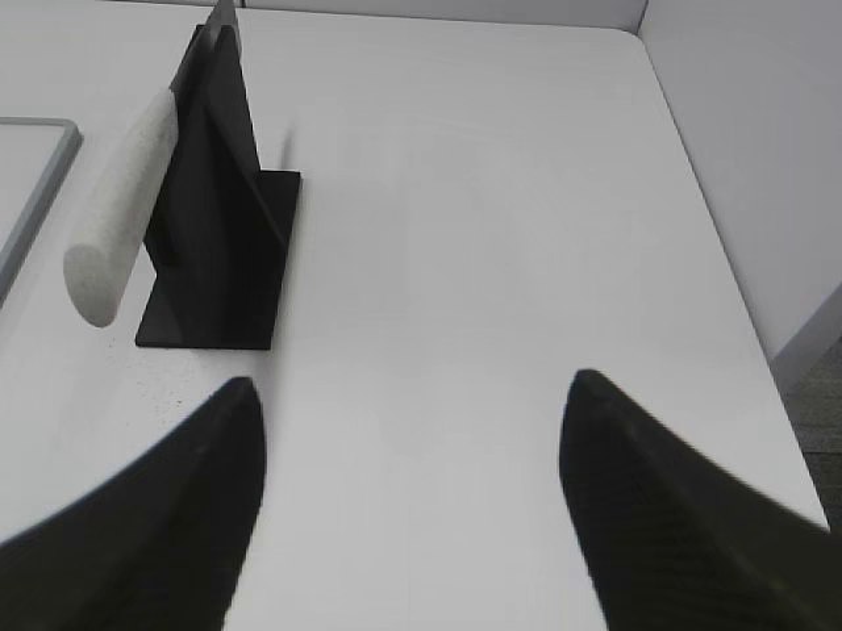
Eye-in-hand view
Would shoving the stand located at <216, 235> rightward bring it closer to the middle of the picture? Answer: yes
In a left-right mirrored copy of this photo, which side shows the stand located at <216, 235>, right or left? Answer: right
